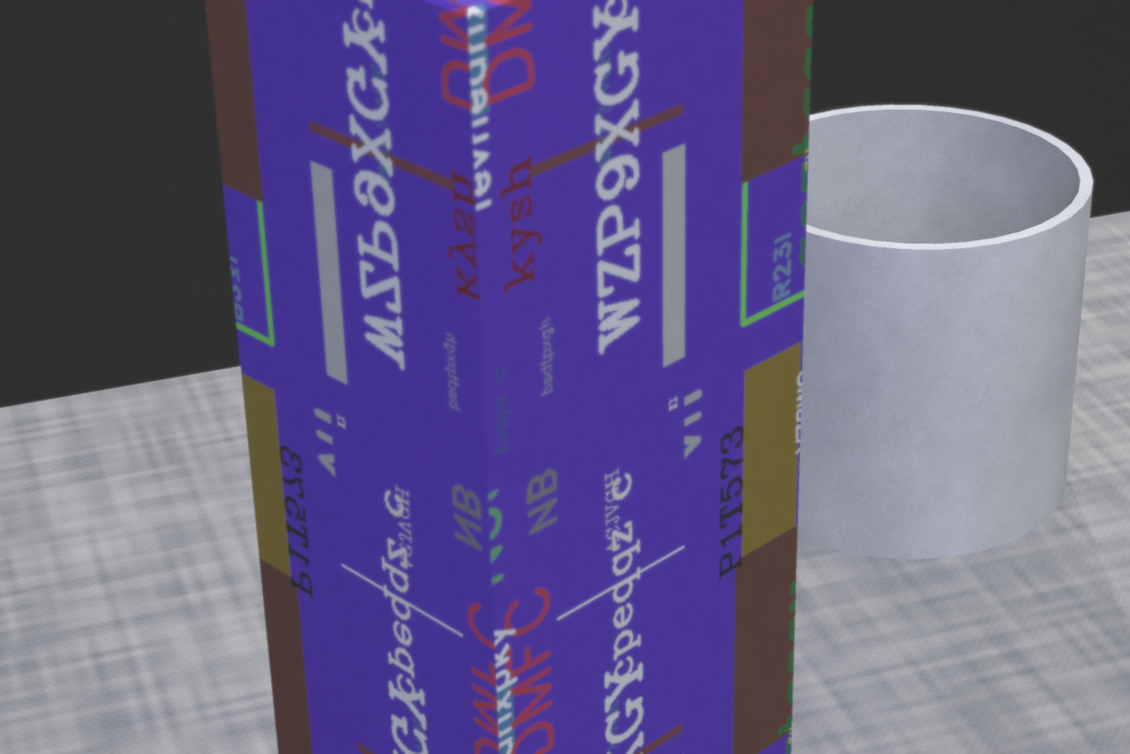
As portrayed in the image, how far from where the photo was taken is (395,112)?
0.37m

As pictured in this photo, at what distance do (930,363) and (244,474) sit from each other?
18.6cm

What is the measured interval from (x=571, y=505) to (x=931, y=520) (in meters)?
0.21

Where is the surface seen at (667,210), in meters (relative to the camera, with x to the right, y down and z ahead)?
(0.017, -0.027, 0.398)

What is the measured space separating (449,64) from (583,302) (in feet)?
0.17

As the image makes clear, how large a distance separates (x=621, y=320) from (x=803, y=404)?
0.650 ft

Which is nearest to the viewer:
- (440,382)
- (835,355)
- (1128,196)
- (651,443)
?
(440,382)

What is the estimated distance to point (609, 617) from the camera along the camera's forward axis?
1.391ft

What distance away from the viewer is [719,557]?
17.38 inches

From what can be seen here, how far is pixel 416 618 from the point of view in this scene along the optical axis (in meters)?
0.42

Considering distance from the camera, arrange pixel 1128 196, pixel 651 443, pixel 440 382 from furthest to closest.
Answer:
pixel 1128 196
pixel 651 443
pixel 440 382

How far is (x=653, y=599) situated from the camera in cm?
43.2

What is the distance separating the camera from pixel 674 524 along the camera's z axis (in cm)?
42.8

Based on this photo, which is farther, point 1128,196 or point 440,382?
point 1128,196

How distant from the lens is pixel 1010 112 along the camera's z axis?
9.016ft

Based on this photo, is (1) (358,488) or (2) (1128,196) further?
(2) (1128,196)

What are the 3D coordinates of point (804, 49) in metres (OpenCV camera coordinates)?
(0.040, -0.055, 0.410)

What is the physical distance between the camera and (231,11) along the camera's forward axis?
1.292ft

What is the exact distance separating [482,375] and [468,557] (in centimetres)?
3.7

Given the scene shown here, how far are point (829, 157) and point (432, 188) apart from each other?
0.28m

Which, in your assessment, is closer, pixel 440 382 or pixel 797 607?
pixel 440 382

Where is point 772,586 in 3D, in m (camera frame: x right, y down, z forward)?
(0.039, 0.039, 0.457)

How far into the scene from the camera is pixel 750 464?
439 millimetres
